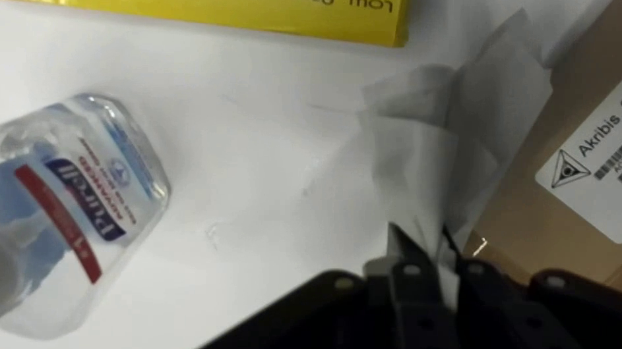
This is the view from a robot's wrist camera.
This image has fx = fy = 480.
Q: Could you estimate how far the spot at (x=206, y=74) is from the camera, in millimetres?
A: 244
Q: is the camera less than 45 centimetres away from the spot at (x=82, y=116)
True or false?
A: true
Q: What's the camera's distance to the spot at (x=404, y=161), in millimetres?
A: 152
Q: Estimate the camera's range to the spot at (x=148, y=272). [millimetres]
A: 282
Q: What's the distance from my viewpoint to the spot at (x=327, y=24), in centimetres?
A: 19.5
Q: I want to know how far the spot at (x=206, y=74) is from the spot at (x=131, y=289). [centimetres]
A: 13.6
